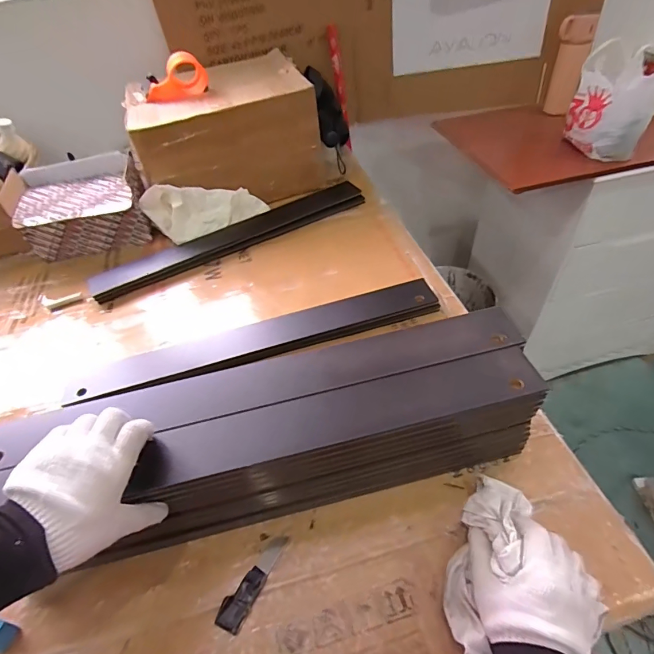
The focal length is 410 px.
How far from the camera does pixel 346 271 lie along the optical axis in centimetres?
77.5

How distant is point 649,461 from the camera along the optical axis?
1.20 metres

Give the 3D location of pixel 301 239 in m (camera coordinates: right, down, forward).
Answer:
(-0.053, -0.181, 0.852)

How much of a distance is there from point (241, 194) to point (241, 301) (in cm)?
25.9

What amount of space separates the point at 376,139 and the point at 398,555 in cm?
106.4

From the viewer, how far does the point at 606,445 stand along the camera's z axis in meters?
1.26

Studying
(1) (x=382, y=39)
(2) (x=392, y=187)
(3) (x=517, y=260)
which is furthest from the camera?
(2) (x=392, y=187)

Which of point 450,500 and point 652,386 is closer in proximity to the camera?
point 450,500

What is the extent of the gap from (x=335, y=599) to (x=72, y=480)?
279 millimetres

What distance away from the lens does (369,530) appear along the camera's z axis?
0.47 metres

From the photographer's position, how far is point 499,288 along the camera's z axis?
4.018 ft

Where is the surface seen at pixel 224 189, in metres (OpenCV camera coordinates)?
(-0.216, -0.289, 0.864)

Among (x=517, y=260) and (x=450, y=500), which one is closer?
(x=450, y=500)

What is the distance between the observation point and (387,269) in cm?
76.3

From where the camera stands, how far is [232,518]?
17.93 inches

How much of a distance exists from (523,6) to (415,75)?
0.858 ft

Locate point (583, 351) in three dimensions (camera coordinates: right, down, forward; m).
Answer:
(0.856, 0.083, 1.373)

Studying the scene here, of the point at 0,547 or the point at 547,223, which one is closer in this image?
the point at 0,547

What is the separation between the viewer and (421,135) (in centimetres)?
117.1

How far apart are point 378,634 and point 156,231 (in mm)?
792

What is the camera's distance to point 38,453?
33.7 centimetres

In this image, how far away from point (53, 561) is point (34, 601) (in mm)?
211

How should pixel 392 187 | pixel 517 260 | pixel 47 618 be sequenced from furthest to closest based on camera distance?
pixel 392 187 → pixel 517 260 → pixel 47 618
